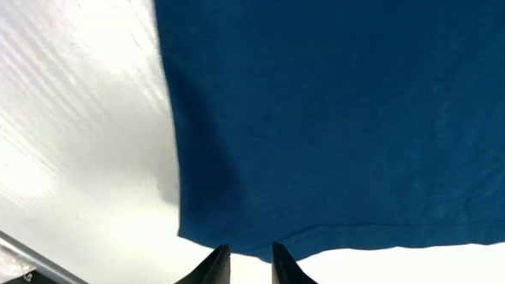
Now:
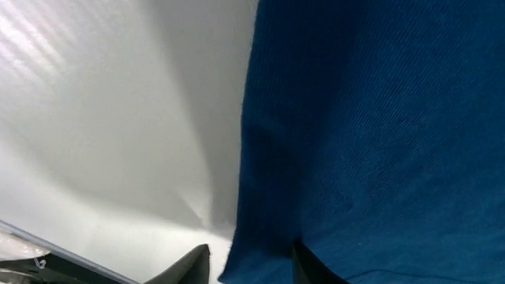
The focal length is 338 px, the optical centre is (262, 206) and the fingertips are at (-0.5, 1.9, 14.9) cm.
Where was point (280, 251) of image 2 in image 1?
[225, 204]
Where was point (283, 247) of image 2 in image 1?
[226, 197]
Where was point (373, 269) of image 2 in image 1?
[315, 224]
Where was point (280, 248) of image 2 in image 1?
[224, 198]
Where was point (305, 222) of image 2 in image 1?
[235, 162]
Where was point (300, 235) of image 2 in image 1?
[236, 178]
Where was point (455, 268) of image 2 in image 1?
[379, 206]
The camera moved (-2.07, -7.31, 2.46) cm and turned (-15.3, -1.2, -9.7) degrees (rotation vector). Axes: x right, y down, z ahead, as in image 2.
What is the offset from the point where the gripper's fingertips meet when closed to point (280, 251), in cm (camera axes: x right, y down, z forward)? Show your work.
In image 1: (225, 204)
Lens distortion: small
With the camera's turn undone = (225, 204) rotated by (15.3, 1.2, 9.7) degrees = (240, 106)
Parallax in y = 106 - 251 = -145 px
Pixels from centre = 106 - 206 = -100 px
Depth = (focal length · move down - pixels from centre · move ahead) / parallax = (338 · (-7.31) - (-100) · 2.46) / (-145) = (-2470.78 - (-246)) / (-145) = -2224.78 / (-145) = 15.3 cm
Right of the camera = (x - centre x) · depth / focal length = (280 - 262) · 15.3 / 338 = 0.8 cm
Down from the camera = (y - centre y) · depth / focal length = (251 - 206) · 15.3 / 338 = 2.0 cm
Offset = (right, down, depth) - fingertips = (0.8, 2.0, 15.3) - (-0.5, 1.9, 14.9) = (1.3, 0.1, 0.4) cm
If I closed now, would that point be between the fingertips? yes
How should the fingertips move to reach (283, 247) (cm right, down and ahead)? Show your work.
In image 1: (226, 197)
Lens distortion: small
With the camera's turn undone = (226, 197) rotated by (15.3, 1.2, 9.7) degrees = (242, 99)
Parallax in y = 99 - 247 = -148 px
Pixels from centre = 99 - 206 = -107 px
Depth = (focal length · move down - pixels from centre · move ahead) / parallax = (338 · (-7.31) - (-107) · 2.46) / (-148) = (-2470.78 - (-263.22)) / (-148) = -2207.56 / (-148) = 14.9 cm
Right of the camera = (x - centre x) · depth / focal length = (283 - 262) · 14.9 / 338 = 0.9 cm
Down from the camera = (y - centre y) · depth / focal length = (247 - 206) · 14.9 / 338 = 1.8 cm
Offset = (right, down, depth) - fingertips = (0.9, 1.8, 14.9) - (-0.5, 1.9, 14.9) = (1.4, -0.1, 0.0) cm
If I closed now, would that point be between the fingertips? yes
